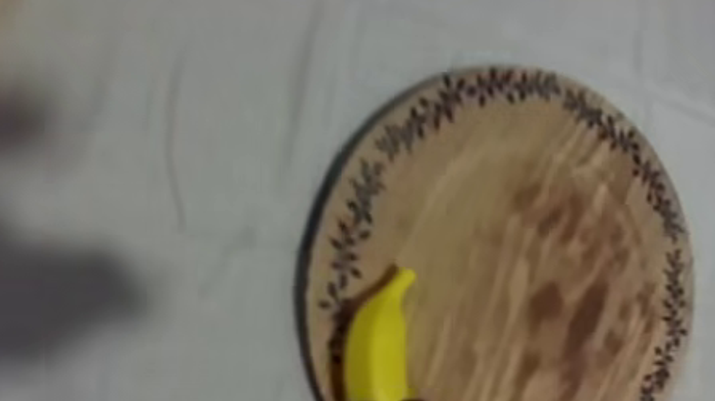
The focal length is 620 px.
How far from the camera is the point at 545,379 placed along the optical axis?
0.41 m

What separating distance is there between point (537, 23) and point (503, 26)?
0.107 ft

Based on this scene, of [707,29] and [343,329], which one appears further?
[707,29]

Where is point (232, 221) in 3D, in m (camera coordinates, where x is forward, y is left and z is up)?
(0.376, 0.077, -0.012)

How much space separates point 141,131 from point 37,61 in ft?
0.28

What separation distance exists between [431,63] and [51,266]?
0.29 meters

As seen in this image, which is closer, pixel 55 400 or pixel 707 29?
pixel 55 400

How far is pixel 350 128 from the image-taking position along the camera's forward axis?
16.00 inches

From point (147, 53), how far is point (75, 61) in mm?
48

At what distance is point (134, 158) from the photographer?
364 mm

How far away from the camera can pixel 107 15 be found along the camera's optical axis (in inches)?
14.47

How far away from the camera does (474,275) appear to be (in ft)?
1.33

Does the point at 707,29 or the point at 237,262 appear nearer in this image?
the point at 237,262

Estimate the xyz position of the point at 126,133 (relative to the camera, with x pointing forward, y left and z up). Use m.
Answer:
(0.364, 0.143, 0.043)

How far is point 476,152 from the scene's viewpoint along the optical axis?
41.3 centimetres

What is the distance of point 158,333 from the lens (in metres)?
0.35

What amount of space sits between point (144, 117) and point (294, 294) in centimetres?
14.6

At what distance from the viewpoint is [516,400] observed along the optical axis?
0.40 metres

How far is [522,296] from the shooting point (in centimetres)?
41.3

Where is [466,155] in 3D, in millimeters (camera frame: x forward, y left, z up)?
(411, -73, 30)

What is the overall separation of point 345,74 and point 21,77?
21.5cm
